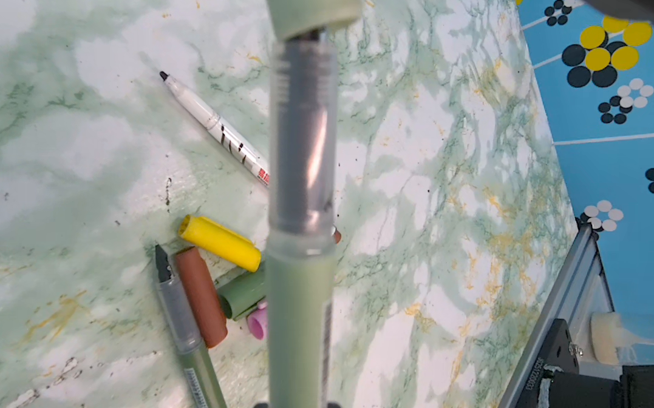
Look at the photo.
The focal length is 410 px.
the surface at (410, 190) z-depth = 32.1 centimeters
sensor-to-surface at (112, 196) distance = 16.4 centimeters
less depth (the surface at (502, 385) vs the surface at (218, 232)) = the surface at (218, 232)
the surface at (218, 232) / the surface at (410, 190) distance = 17.7 centimeters
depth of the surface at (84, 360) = 15.0 centimeters
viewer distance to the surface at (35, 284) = 14.1 centimeters
